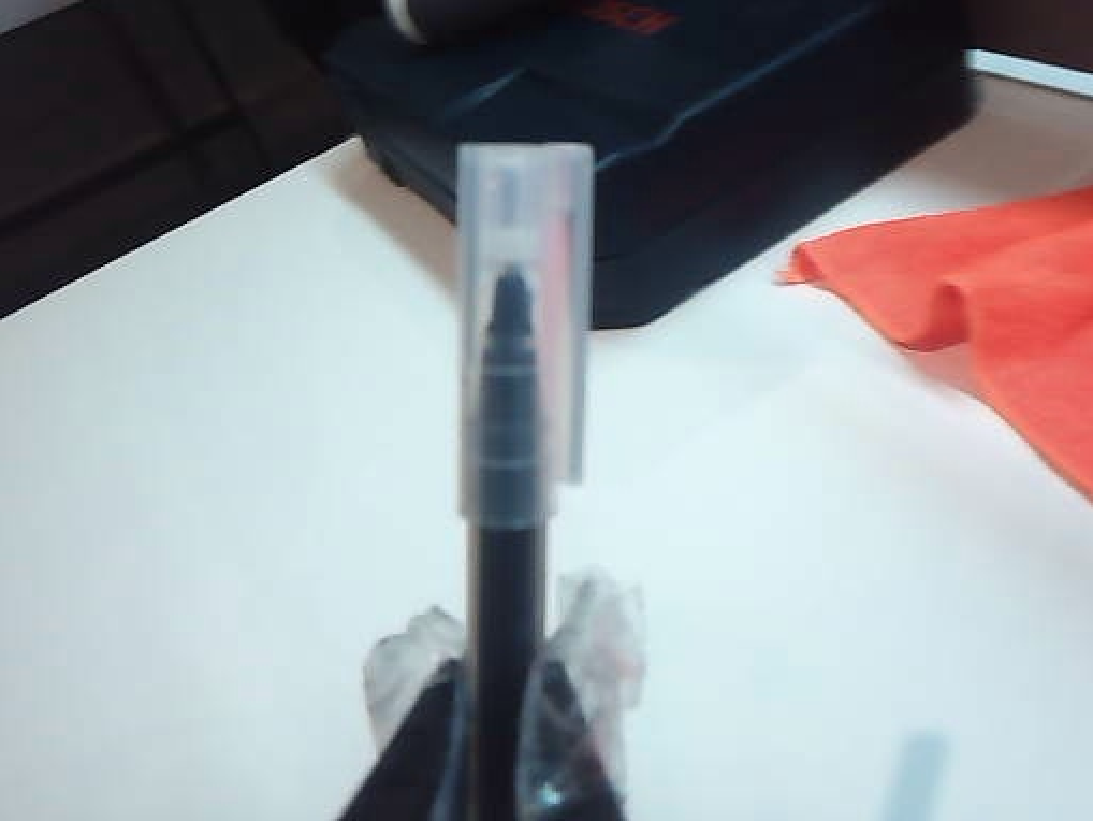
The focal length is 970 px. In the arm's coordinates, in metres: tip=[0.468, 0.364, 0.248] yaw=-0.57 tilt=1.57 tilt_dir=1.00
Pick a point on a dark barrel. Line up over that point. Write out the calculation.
Dark barrel: pixel (505, 607)
Where the gripper would land: (502, 682)
Offset right in the image ≈ 0.003 m
Offset up in the image ≈ 0.003 m
Image right, in the arm's axes = (cos(yaw), sin(yaw)) = (cos(-0.57), sin(-0.57)) = (0.842, -0.540)
Image up, in the arm's axes = (-sin(yaw), cos(yaw)) = (0.540, 0.842)
Move = offset right × image right + offset up × image up = 0.003 × (0.842, -0.540) + 0.003 × (0.540, 0.842) = (0.004, 0.001) m
New position = tip + move = (0.468, 0.364) + (0.004, 0.001) = (0.472, 0.365) m
Distance to move = √(0.004² + 0.001²) = 0.004 m
Lined up before moving (within 0.02 m)? 0.004 < 0.02, so yes
